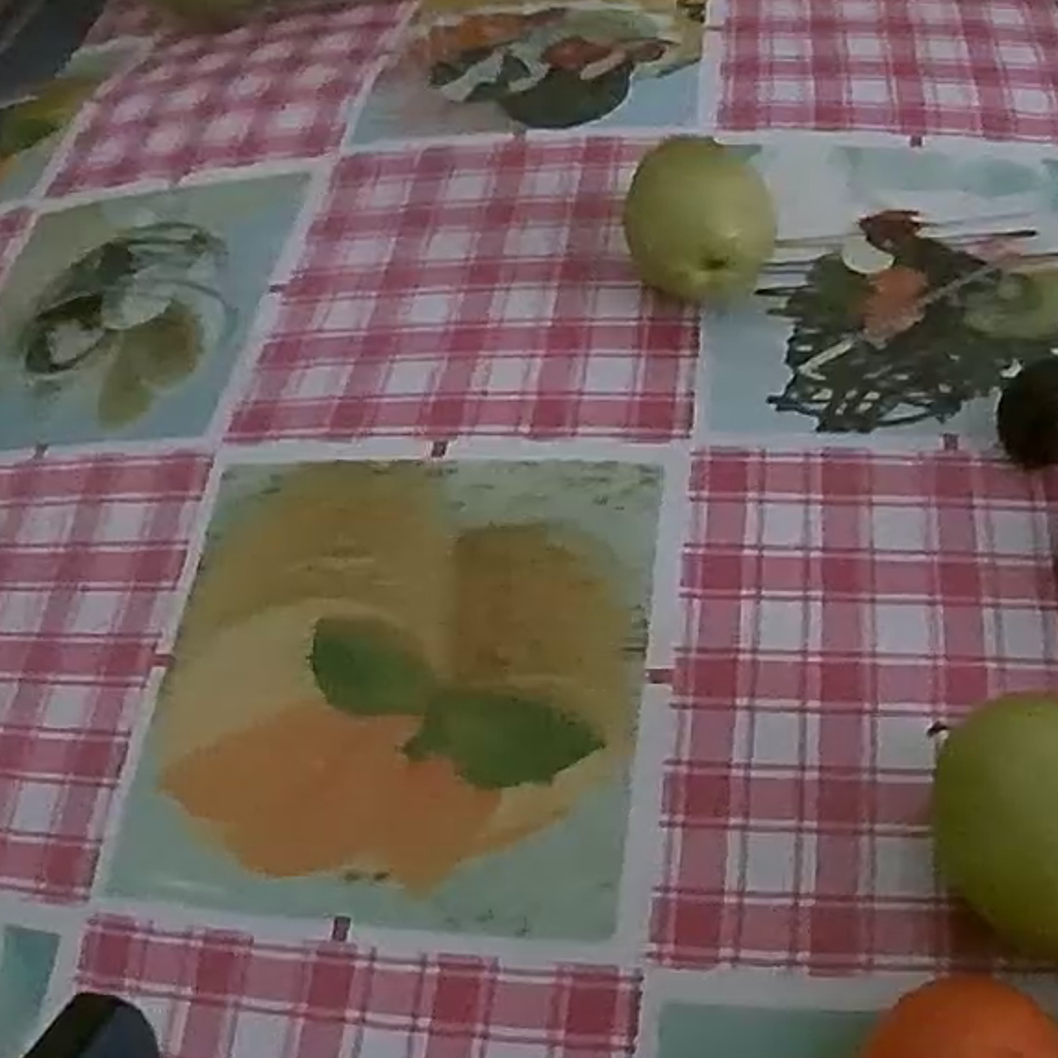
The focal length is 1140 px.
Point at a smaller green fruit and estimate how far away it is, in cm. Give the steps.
Pixel: (695, 217)
Edge pixels: (621, 221), (777, 221)
Span in the image = 777 - 621 = 156 px
Physical span: about 3.9 cm
Depth = focal length * physical span / span in the image = 1140 * 3.9 / 156 = 28.5 cm
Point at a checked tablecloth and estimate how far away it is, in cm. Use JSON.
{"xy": [417, 328], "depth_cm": 29.9}
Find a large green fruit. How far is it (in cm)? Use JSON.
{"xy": [1051, 829], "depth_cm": 18.2}
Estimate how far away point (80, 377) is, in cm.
30.9
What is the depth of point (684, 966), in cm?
21.0
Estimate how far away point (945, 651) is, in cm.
23.5
